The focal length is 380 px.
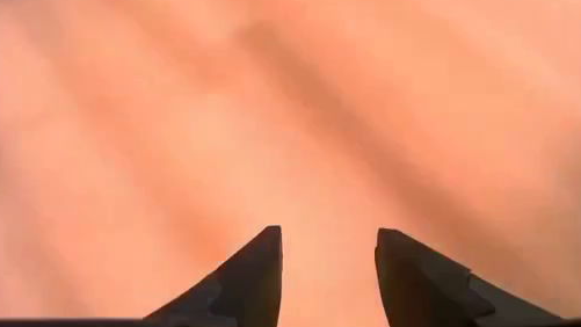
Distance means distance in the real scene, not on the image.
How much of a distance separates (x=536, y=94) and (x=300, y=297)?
0.204 m

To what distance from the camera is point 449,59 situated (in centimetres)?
26.1

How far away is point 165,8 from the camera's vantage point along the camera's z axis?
1.099 feet

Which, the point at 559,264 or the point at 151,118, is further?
the point at 151,118

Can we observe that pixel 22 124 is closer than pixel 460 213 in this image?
No

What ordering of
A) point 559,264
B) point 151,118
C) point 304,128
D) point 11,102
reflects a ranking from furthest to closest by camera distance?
point 11,102, point 151,118, point 304,128, point 559,264

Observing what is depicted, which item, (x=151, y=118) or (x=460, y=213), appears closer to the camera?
(x=460, y=213)

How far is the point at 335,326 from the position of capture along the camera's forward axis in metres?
0.238

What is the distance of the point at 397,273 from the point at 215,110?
0.776 ft

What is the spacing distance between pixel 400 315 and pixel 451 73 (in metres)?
0.216

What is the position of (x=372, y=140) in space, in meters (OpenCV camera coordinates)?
(0.057, -0.016, 0.261)

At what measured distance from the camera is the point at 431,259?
0.081 meters

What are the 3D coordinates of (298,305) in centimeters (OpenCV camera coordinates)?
(0.5, 9.5, 24.7)

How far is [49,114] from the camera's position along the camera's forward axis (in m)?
0.340

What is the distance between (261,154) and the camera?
280 mm

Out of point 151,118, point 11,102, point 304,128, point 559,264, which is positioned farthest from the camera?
point 11,102

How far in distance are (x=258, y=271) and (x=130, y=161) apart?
26.4cm

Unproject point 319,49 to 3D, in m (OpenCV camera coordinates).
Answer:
(0.022, -0.087, 0.288)

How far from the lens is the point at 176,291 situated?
0.271m

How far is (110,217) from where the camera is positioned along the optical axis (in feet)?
0.983

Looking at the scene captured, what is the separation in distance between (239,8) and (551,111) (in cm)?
24.3

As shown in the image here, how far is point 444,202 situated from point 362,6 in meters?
0.159

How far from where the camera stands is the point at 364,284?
9.44 inches
